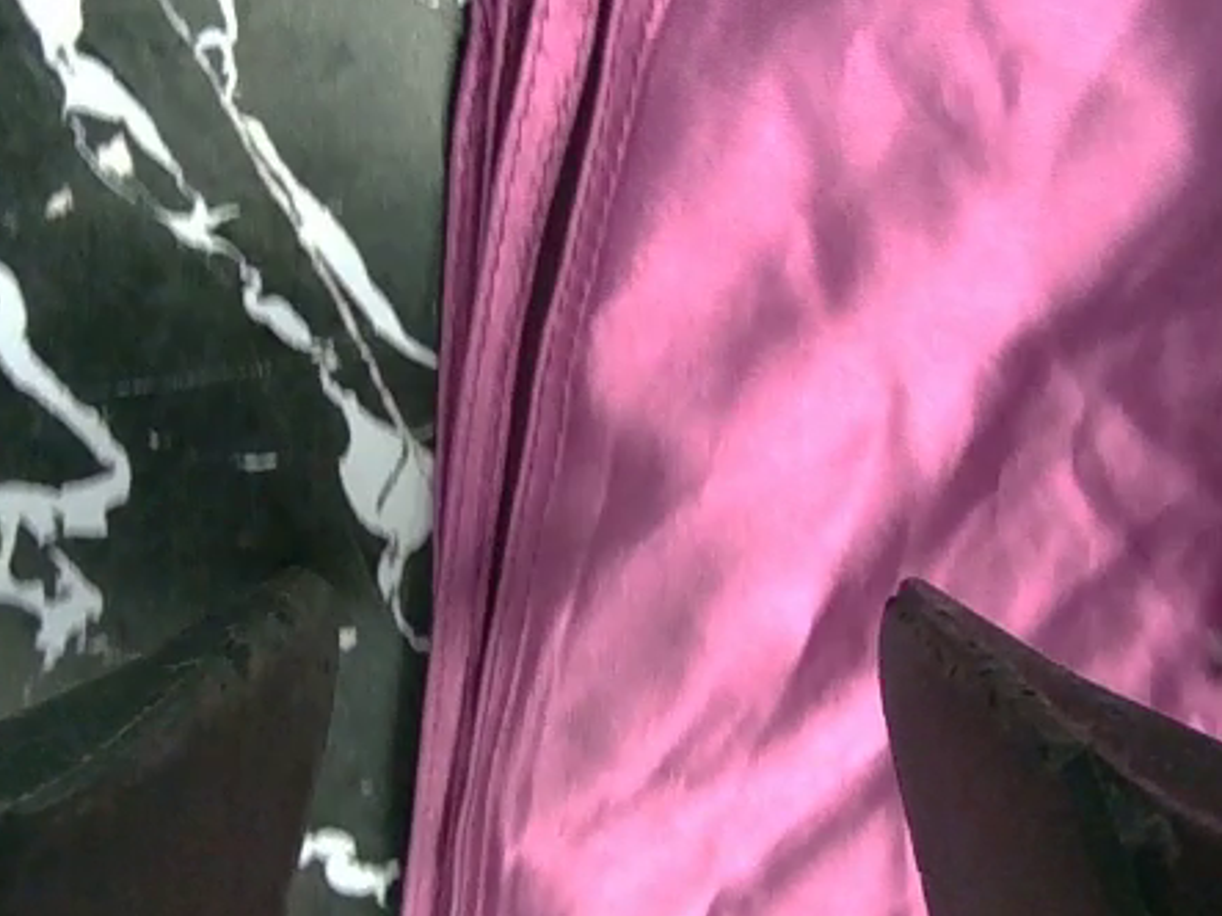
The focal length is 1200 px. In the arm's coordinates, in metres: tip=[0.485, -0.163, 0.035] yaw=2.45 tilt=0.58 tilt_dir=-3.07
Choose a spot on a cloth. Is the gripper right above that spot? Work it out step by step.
Cloth: pixel (1102, 147)
Spot straight below the gripper: (558, 535)
Gap right in the picture ~ 0.087 m
Gap up in the picture ~ 0.044 m
Picture right, in the arm's axes = (cos(yaw), sin(yaw)) = (cos(2.45), sin(2.45)) = (-0.770, 0.638)
Picture up, in the arm's axes = (-sin(yaw), cos(yaw)) = (-0.638, -0.770)
Move = gap right * picture right + gap up * picture up = 0.087 * (-0.770, 0.638) + 0.044 * (-0.638, -0.770) = (-0.095, 0.022) m
Target = tip + move = (0.485, -0.163) + (-0.095, 0.022) = (0.390, -0.141) m
Length of the move = sqrt((-0.095)**2 + 0.022**2) = 0.098 m
Lined up (within 0.02 m)? 0.098 >= 0.02, so no
